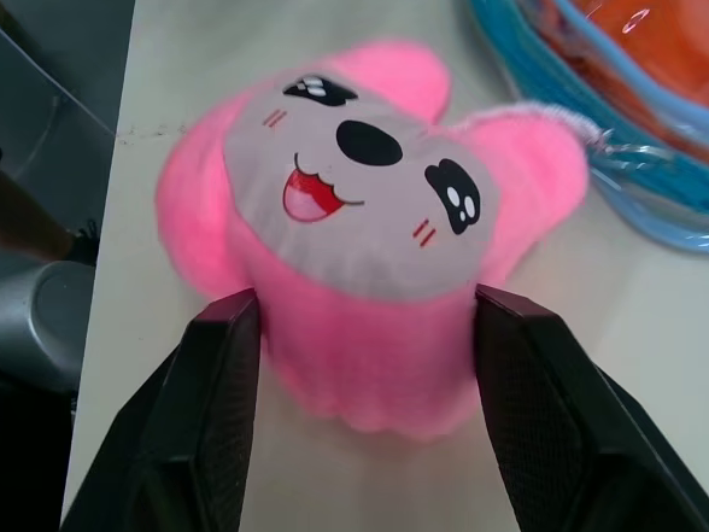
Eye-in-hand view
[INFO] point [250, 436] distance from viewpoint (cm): 8
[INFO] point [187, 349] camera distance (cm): 7
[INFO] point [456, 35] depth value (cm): 19
